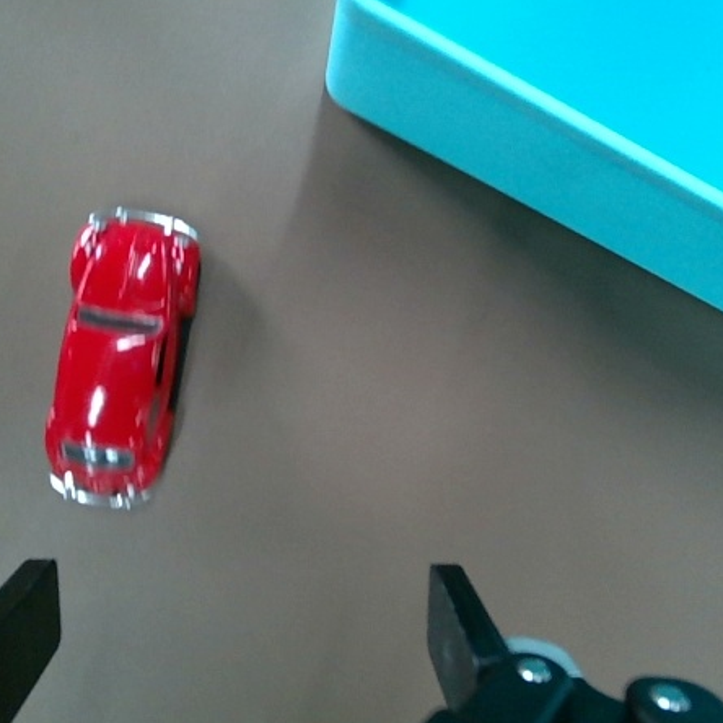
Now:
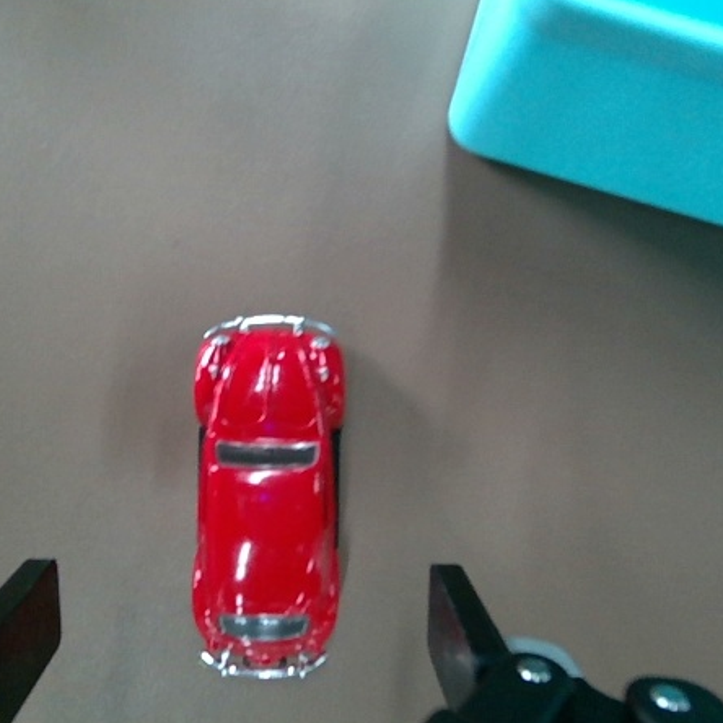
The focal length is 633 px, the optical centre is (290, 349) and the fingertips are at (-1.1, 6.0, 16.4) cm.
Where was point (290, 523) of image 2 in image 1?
[127, 379]
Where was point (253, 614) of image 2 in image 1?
[90, 447]
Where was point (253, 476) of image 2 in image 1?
[104, 339]
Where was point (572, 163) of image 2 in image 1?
[419, 135]
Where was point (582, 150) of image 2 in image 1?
[423, 127]
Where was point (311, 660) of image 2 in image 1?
[137, 494]
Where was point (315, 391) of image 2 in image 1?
[169, 281]
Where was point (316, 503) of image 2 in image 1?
[151, 367]
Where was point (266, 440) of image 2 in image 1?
[120, 312]
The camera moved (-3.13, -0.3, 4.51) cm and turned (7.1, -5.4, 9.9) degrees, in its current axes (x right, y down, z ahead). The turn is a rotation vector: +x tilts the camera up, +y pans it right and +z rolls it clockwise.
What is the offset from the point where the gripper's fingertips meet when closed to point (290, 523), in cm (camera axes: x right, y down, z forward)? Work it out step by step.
Same point in image 1: (127, 379)
Lens distortion: small
Corrected for the turn = (127, 379) rotated by (-7.1, 5.4, -9.9) degrees = (201, 479)
Shift in x = 201 - 290 = -89 px
Pixels from centre = 201 - 290 = -89 px
Depth = (focal length * move right - pixels from centre * move ahead) / shift = (633 * (-3.13) - (-89) * 4.51) / (-89) = (-1981.29 - (-401.39)) / (-89) = -1579.9 / (-89) = 17.8 cm
Right of the camera = (x - centre x) * depth / focal length = (290 - 290) * 17.8 / 633 = 0.0 cm
Down from the camera = (y - centre y) * depth / focal length = (523 - 349) * 17.8 / 633 = 4.9 cm
From the fingertips = (right, down, depth) - fingertips = (0.0, 4.9, 17.8) - (-1.1, 6.0, 16.4) = (1.1, -1.1, 1.4) cm
Would the fingertips close on that exact spot? no
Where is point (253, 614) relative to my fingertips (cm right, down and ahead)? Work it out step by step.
Same point in image 1: (90, 447)
Lens distortion: small
Corrected for the turn = (90, 447) rotated by (-7.1, 5.4, -9.9) degrees = (175, 554)
Shift in x = 175 - 253 = -78 px
Pixels from centre = 175 - 290 = -115 px
Depth = (focal length * move right - pixels from centre * move ahead) / shift = (633 * (-3.13) - (-115) * 4.51) / (-78) = (-1981.29 - (-518.65)) / (-78) = -1462.64 / (-78) = 18.8 cm
Right of the camera = (x - centre x) * depth / focal length = (253 - 290) * 18.8 / 633 = -1.1 cm
Down from the camera = (y - centre y) * depth / focal length = (614 - 349) * 18.8 / 633 = 7.9 cm
From the fingertips = (right, down, depth) - fingertips = (-1.1, 7.9, 18.8) - (-1.1, 6.0, 16.4) = (0.0, 1.9, 2.4) cm
Would the fingertips close on that exact spot? no
